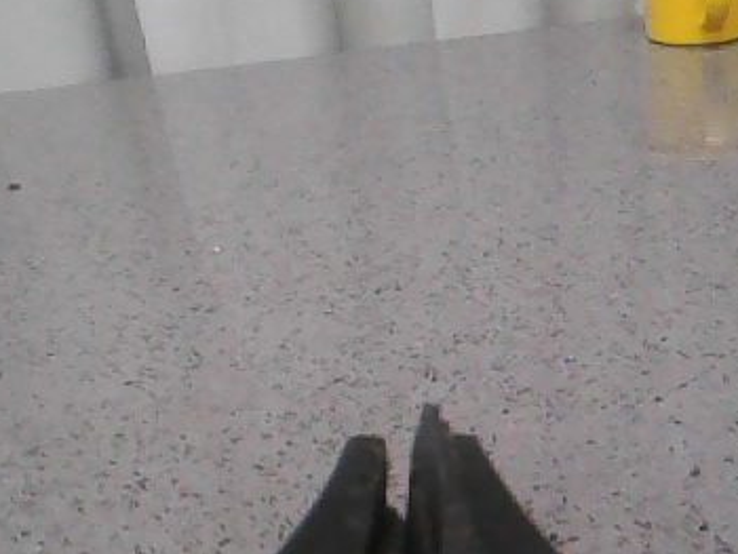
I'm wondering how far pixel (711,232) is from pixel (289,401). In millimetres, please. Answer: 164 millimetres
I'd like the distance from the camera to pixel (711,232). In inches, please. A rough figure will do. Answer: It's roughly 14 inches from the lens.
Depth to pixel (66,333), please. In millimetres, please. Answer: About 366 millimetres.
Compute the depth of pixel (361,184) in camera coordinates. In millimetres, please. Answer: Its depth is about 462 millimetres.
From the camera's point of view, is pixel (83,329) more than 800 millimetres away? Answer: no
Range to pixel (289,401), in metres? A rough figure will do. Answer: Looks like 0.30 metres.
